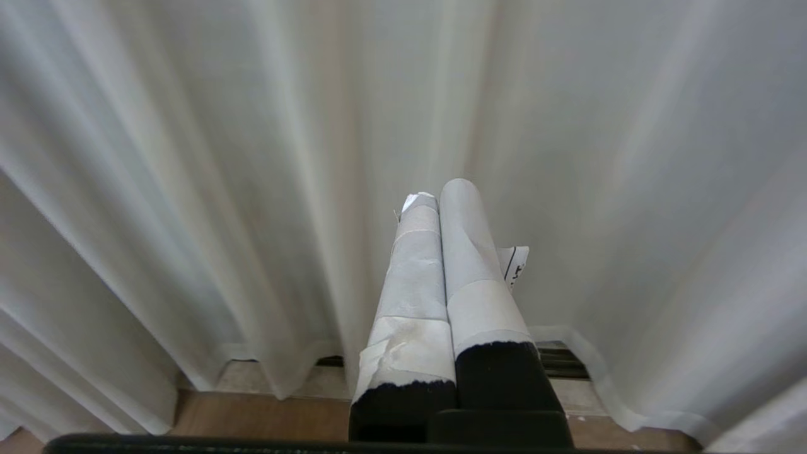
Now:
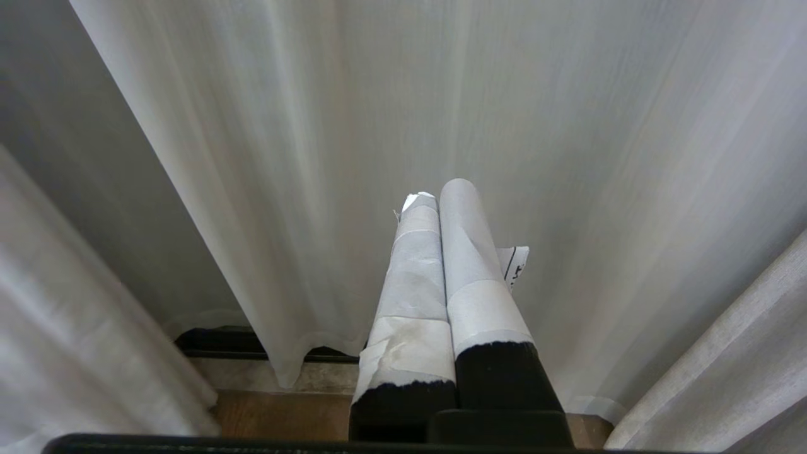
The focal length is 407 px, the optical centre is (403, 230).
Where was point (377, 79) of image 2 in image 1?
[492, 78]
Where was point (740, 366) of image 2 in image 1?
out of view
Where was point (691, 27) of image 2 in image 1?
out of view
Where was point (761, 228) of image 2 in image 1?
out of view
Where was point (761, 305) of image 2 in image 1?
out of view
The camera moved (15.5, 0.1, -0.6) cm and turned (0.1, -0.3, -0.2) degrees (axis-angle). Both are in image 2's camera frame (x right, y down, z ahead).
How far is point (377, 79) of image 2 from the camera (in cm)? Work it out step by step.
In image 1: (492, 78)
Lens distortion: small
With the camera's turn undone = (492, 78) rotated by (-0.1, 0.3, 0.2) degrees = (495, 79)
Disparity in x = 495 - 377 = 118 px
Pixels from centre = 495 - 403 = 92 px
Depth = (focal length * move right - pixels from centre * move ahead) / disparity = (407 * 15.5 - 92 * (-0.6)) / 118 = (6308.5 - (-55.2)) / 118 = 6363.7 / 118 = 53.9 cm
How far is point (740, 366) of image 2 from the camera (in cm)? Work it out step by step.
In image 1: out of view, so can't triangulate
Depth by eye ≈ 63.0 cm
